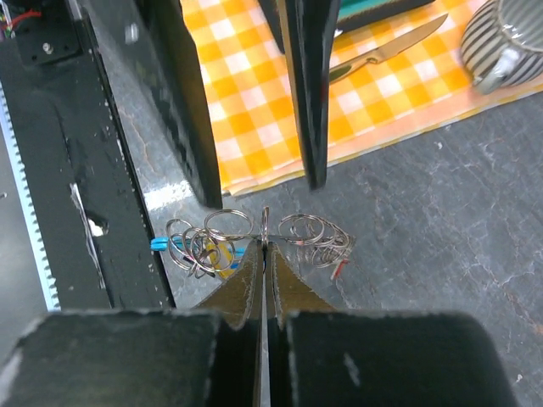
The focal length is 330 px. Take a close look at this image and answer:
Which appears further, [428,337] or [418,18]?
[418,18]

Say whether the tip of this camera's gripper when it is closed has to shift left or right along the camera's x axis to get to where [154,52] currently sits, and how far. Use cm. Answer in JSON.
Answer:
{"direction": "left", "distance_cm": 2.4}

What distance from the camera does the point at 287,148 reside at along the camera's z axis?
1.266 feet

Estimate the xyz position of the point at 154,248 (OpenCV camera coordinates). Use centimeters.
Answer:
(-12.8, 5.0, 36.8)

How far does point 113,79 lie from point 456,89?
420 millimetres

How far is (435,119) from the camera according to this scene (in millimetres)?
393

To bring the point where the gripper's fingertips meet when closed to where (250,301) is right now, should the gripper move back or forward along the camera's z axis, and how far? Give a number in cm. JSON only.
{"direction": "back", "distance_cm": 6.5}

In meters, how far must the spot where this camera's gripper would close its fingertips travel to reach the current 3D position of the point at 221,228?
0.234

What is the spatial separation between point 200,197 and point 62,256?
347 mm

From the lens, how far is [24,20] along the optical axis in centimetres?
40.9

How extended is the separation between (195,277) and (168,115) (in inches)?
12.00

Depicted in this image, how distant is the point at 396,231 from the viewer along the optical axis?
375 millimetres

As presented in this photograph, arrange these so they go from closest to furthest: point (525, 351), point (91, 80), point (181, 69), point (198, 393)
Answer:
point (198, 393) < point (181, 69) < point (525, 351) < point (91, 80)

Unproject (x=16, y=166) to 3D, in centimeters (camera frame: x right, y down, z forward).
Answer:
(-29.7, -4.4, 38.5)

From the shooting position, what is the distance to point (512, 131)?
39.5cm

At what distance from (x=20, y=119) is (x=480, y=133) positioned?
0.552 metres

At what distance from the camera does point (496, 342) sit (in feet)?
1.168

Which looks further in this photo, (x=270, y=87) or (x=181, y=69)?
(x=270, y=87)

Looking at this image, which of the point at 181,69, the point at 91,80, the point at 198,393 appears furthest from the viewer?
the point at 91,80

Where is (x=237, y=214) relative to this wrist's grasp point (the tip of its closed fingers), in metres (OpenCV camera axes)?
(-0.035, -0.009, 0.229)

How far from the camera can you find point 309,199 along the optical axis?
381mm

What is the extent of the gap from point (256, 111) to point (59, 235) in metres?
0.265

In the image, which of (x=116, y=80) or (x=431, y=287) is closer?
(x=431, y=287)

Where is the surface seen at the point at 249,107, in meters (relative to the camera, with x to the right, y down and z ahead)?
(-0.025, -0.115, 0.394)

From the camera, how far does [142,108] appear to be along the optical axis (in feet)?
1.311

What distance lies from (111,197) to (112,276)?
0.295 ft

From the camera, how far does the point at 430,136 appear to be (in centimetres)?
39.4
